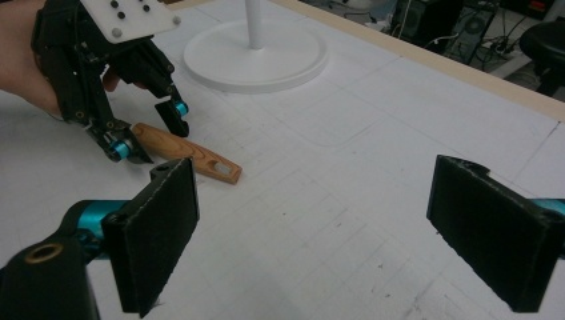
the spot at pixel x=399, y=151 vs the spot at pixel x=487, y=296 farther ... The spot at pixel x=399, y=151
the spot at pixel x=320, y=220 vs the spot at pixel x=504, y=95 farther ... The spot at pixel x=504, y=95
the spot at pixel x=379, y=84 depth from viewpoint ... 36.7 cm
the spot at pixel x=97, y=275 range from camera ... 20.2 cm
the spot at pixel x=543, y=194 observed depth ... 24.5 cm
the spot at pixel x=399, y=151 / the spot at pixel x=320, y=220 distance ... 11.5 cm
